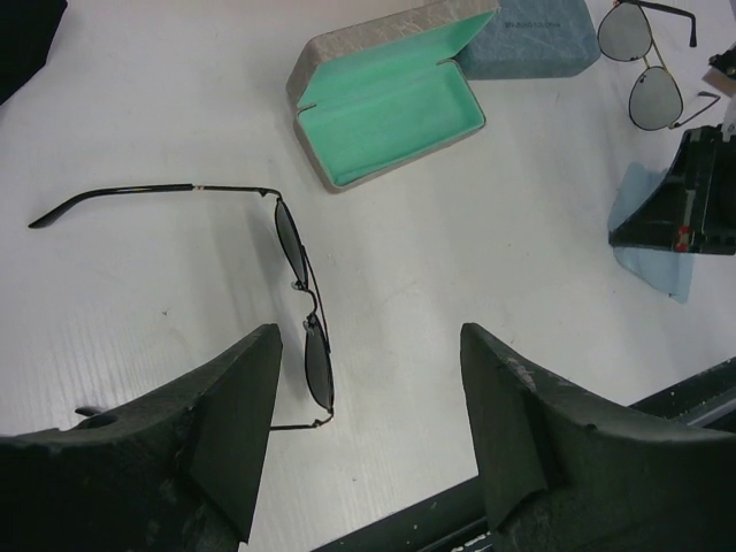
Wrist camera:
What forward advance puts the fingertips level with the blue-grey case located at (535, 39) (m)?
0.338 m
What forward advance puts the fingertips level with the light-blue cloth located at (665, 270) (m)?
0.219 m
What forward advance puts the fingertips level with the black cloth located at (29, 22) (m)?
0.203 m
